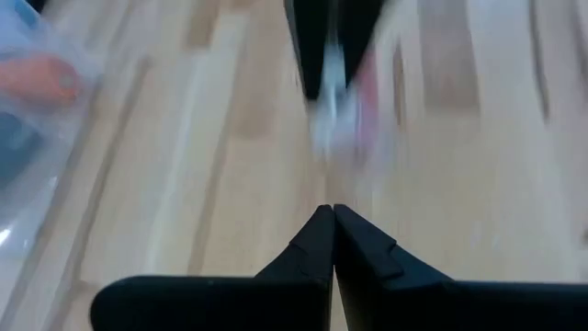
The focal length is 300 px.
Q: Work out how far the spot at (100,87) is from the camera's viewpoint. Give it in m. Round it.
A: 0.34 m
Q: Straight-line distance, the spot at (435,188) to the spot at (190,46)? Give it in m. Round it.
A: 0.30 m
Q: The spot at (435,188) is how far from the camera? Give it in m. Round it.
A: 0.23 m
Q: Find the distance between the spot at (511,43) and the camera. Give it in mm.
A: 263 mm
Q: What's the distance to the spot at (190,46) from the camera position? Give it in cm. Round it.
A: 34 cm
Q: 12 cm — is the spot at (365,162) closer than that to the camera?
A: No
